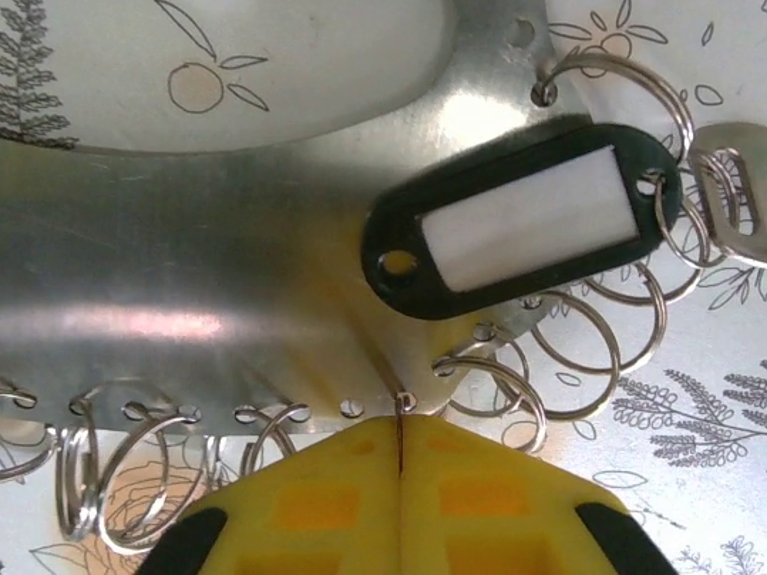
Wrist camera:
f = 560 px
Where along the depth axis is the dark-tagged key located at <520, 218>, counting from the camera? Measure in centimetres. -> about 8.3 centimetres
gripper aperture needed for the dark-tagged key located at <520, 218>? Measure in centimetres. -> about 2.4 centimetres
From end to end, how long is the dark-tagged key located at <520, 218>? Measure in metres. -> about 0.049 metres
